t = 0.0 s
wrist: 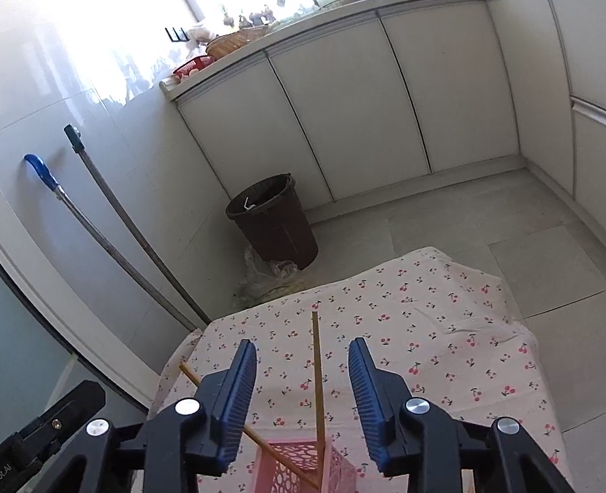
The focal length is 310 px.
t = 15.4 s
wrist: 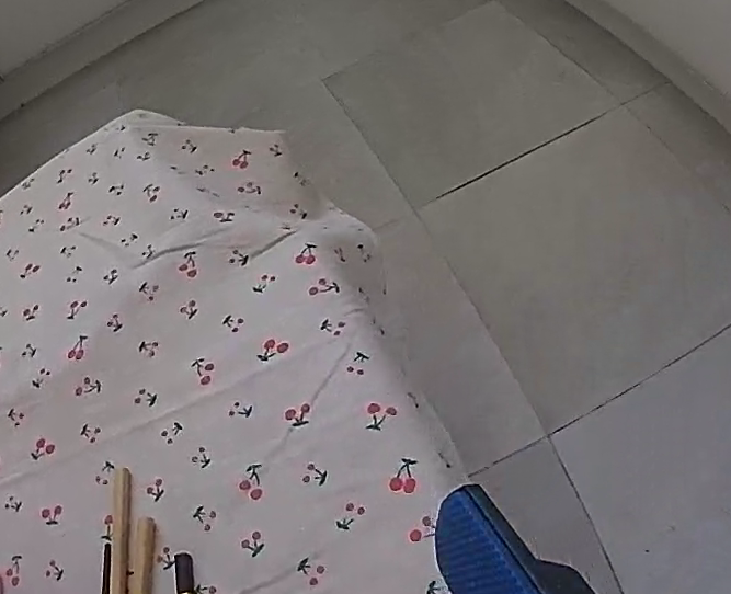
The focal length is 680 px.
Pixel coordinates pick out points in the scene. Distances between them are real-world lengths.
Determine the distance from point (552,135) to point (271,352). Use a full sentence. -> Between point (552,135) and point (271,352), the distance is 52.2 centimeters.
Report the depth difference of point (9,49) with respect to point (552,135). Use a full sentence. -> The camera's distance to point (9,49) is greater than its distance to point (552,135) by 28.0 centimeters.
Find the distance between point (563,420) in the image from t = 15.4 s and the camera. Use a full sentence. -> Point (563,420) in the image from t = 15.4 s has a depth from the camera of 56.9 centimeters.
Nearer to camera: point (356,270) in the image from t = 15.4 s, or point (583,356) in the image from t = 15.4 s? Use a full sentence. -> Weighing point (356,270) in the image from t = 15.4 s against point (583,356) in the image from t = 15.4 s for camera distance, the nearer is point (356,270) in the image from t = 15.4 s.
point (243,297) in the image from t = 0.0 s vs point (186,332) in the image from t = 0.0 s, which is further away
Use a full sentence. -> Seen from the camera, of point (243,297) in the image from t = 0.0 s and point (186,332) in the image from t = 0.0 s the further one is point (243,297) in the image from t = 0.0 s.
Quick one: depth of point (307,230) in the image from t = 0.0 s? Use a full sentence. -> Along the camera's viewing axis, point (307,230) in the image from t = 0.0 s is 108.3 centimeters out.
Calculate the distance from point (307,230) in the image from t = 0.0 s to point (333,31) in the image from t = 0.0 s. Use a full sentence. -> Point (307,230) in the image from t = 0.0 s and point (333,31) in the image from t = 0.0 s are 70.8 centimeters apart.
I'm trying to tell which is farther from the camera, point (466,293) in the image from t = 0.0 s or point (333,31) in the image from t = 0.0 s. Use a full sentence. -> Given point (466,293) in the image from t = 0.0 s and point (333,31) in the image from t = 0.0 s, the farther one from the lens is point (333,31) in the image from t = 0.0 s.
